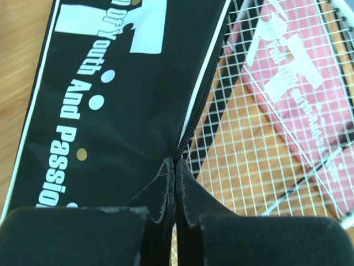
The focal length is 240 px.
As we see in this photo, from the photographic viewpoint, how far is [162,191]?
9.3 centimetres

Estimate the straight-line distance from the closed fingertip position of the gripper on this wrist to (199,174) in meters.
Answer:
0.150

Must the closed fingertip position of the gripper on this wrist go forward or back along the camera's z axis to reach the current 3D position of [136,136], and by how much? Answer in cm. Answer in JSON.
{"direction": "forward", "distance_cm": 2.4}

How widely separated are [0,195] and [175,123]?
0.189 meters

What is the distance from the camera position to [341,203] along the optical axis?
1.141 ft

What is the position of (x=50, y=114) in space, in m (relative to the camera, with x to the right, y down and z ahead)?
(-0.111, -0.016, 0.209)

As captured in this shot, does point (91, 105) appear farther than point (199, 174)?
No

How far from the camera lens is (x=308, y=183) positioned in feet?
1.113

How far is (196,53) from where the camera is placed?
0.568 feet

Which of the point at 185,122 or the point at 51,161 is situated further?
the point at 51,161

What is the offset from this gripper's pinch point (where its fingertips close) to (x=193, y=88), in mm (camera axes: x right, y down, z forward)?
(12, -50, 18)

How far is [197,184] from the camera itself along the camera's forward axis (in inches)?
4.01

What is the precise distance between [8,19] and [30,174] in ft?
0.527

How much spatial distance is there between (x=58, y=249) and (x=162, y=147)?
0.430 ft

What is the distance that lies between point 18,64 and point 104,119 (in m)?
0.128

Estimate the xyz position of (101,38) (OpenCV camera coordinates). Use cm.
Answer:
(-6.8, -8.6, 21.7)

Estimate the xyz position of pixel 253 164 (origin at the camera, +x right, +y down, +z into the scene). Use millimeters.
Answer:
(101, 42, 318)

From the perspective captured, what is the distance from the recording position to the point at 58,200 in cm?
18.8

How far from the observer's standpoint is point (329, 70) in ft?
1.177

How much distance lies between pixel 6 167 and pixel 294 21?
0.402 m

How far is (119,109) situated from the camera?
18.5cm

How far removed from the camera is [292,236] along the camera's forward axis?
0.102ft

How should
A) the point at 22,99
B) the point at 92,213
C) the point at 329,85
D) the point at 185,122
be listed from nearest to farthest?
the point at 92,213, the point at 185,122, the point at 22,99, the point at 329,85

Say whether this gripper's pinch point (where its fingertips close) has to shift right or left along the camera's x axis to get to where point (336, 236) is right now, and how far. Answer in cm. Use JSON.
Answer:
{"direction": "right", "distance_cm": 2.2}

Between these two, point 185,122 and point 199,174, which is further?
point 199,174

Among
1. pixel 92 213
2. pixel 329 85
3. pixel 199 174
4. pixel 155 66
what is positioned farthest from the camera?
pixel 329 85

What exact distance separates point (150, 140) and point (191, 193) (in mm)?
83
